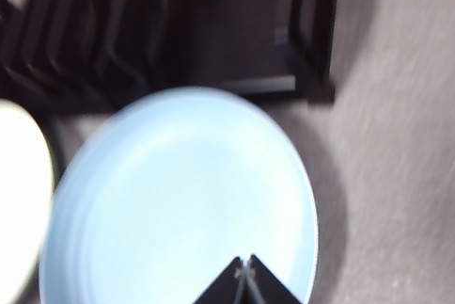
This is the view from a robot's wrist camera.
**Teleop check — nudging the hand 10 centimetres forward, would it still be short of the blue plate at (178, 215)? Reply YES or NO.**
YES

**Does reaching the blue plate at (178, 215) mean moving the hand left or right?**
Left, judging by the image.

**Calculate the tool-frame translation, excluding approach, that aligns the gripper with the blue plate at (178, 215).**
Move the gripper 4.7 centimetres to the left and 5.3 centimetres down.

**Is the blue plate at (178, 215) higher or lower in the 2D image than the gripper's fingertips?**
The blue plate at (178, 215) is higher in the 2D image.

